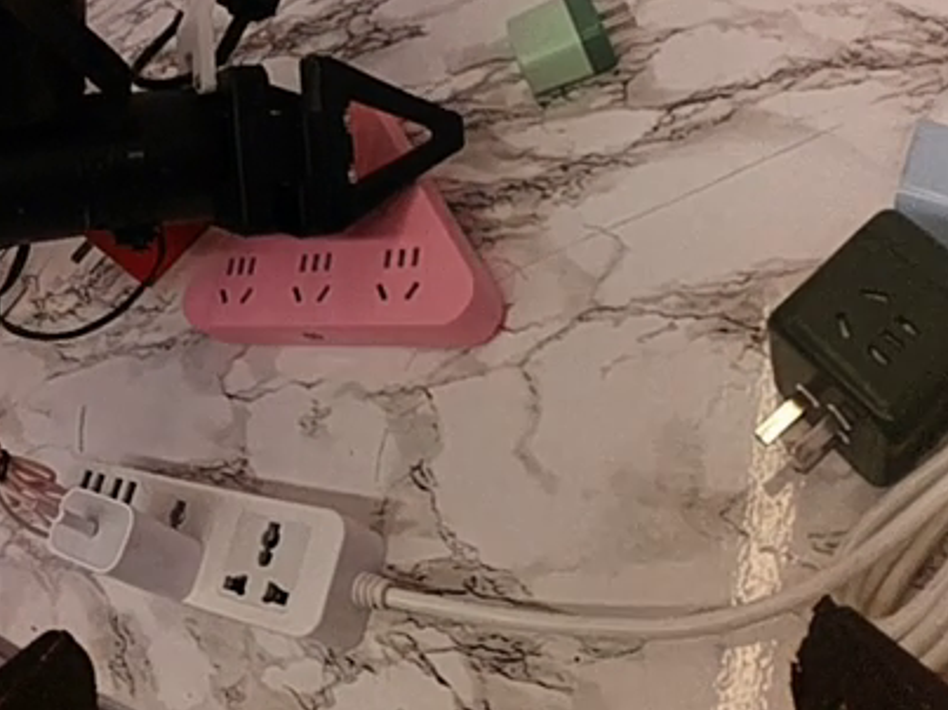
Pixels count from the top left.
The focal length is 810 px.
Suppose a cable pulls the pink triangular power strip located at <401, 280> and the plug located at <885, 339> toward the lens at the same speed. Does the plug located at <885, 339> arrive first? Yes.
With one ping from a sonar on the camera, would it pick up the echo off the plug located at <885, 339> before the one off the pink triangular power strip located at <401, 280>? Yes.
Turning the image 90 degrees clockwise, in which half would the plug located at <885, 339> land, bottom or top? Bottom.
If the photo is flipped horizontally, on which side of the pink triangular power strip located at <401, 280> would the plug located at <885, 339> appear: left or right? Left.
